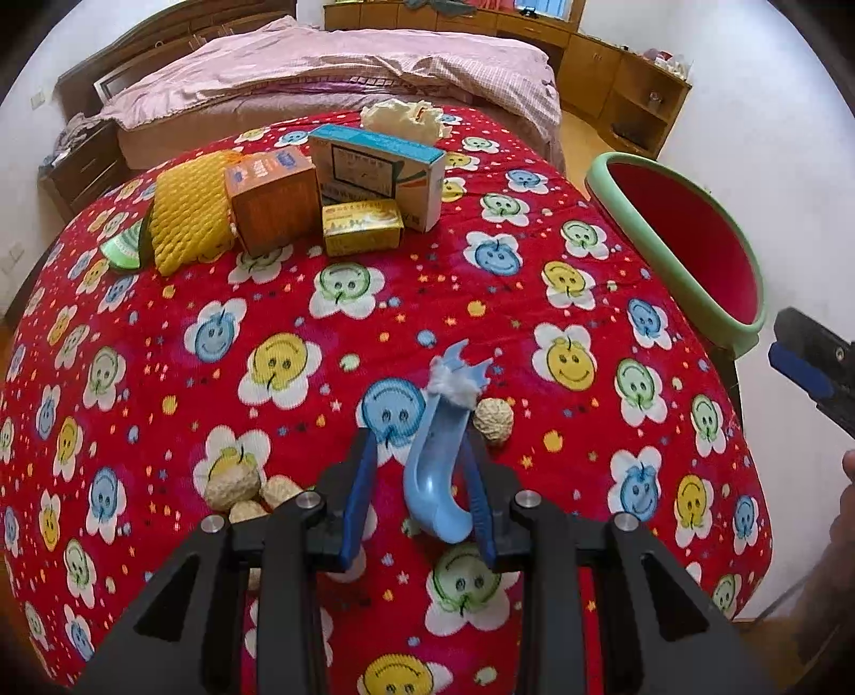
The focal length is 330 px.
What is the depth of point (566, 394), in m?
0.141
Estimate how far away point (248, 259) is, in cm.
16.6
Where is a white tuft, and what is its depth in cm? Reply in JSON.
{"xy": [453, 387], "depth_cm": 12.3}
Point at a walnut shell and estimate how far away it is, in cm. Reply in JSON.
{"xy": [492, 418], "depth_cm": 12.5}
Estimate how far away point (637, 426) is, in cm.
13.4
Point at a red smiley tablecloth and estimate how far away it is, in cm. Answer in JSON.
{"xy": [299, 342], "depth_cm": 14.3}
